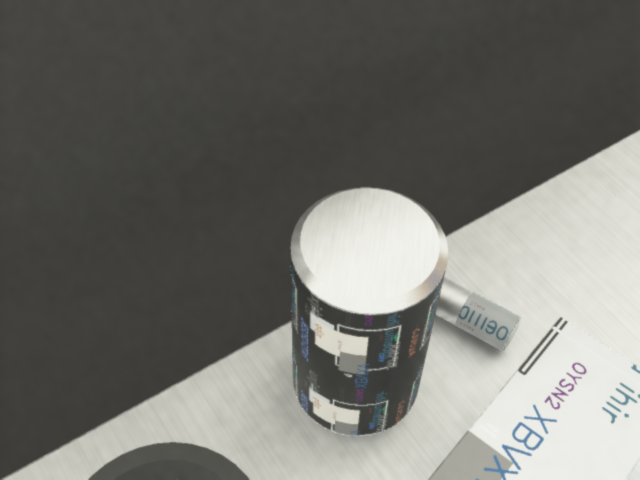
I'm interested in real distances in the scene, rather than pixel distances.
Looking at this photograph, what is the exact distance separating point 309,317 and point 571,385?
0.389 feet

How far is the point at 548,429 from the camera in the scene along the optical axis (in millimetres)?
363

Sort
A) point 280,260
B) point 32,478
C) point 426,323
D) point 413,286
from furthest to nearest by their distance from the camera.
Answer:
point 280,260 > point 32,478 > point 426,323 > point 413,286

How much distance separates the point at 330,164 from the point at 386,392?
256 millimetres

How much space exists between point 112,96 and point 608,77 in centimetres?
49.2

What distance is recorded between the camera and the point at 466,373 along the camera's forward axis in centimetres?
46.0

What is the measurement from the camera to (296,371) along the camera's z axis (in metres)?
0.42

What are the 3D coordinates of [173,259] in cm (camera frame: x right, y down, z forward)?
(-10.1, 1.3, 59.2)

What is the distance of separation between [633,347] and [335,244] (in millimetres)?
208

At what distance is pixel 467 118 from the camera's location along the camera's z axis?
0.69 meters

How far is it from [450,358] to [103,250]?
0.23m

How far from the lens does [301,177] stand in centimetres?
61.2

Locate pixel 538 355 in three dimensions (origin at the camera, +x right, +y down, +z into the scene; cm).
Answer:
(9.7, 5.1, 38.5)

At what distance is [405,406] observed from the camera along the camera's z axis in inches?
16.82

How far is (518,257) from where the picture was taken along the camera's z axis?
50.7 cm

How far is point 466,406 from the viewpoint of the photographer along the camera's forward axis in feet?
1.47

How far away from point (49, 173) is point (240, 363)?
148 millimetres

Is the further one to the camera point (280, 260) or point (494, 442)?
point (280, 260)

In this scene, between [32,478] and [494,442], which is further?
[32,478]

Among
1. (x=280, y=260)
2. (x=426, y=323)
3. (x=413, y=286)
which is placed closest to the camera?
(x=413, y=286)

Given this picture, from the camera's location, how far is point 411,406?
0.44 metres

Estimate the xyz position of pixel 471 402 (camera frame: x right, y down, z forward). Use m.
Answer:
(0.079, 0.085, 0.449)

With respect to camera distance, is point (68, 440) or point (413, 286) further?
point (68, 440)
